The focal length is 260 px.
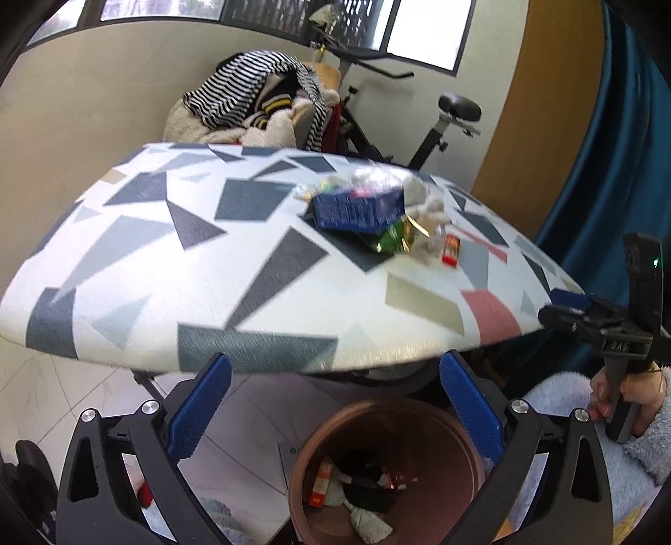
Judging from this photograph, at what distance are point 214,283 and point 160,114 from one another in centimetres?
105.6

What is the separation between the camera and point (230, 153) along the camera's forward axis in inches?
19.50

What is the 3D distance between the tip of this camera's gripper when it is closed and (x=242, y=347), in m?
0.073

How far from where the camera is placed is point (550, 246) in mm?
620

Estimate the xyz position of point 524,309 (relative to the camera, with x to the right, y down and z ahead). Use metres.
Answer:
(0.257, 0.042, 0.275)

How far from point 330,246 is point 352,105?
1.455 meters

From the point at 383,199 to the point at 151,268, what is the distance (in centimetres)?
23.8

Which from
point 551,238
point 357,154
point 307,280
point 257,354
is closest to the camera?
point 257,354

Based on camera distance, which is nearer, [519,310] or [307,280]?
[307,280]

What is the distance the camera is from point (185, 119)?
2.303ft

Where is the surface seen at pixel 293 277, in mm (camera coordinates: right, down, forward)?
(-36, -1, 229)

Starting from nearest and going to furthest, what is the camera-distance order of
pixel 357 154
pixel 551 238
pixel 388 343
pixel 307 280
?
pixel 388 343
pixel 307 280
pixel 551 238
pixel 357 154

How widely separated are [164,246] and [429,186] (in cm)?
60.6

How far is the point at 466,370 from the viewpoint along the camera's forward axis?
0.298 ft

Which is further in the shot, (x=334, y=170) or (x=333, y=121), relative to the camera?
(x=333, y=121)

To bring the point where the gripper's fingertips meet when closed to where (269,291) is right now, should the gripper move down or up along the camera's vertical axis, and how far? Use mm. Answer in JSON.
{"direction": "up", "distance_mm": 23}

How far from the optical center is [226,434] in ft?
1.630

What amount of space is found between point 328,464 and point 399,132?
1510mm

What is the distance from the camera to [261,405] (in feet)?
1.911

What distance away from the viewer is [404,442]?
0.372 meters

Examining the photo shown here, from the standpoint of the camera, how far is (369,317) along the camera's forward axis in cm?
21.2

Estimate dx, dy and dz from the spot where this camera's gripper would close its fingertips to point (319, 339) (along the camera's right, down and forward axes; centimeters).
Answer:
(-1.0, 1.0, 5.5)

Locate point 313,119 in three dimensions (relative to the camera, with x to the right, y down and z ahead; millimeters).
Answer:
(-66, -520, 729)

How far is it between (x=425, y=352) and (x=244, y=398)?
54.7 cm

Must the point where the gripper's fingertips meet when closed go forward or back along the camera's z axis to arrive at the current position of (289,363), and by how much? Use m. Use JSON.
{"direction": "forward", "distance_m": 0.040}

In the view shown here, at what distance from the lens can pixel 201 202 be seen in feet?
0.982

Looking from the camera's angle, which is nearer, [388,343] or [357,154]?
[388,343]
